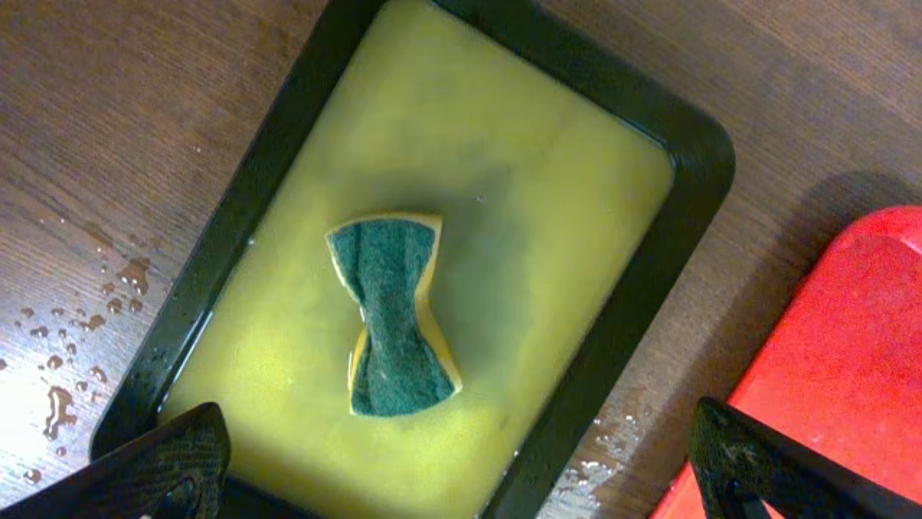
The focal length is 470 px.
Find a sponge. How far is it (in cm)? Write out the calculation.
Pixel: (405, 376)
Edge pixels: (382, 215), (406, 414)
Span in the image = √((406 − 382)² + (414 − 215)²) = 200 px
Actual span ≈ 9.2 cm
Distance = focal length × actual span ÷ span in the image = 470 × 9.2 ÷ 200 = 21.6 cm
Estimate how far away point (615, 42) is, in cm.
24.0
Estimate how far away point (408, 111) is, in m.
0.232
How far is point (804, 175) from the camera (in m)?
0.253
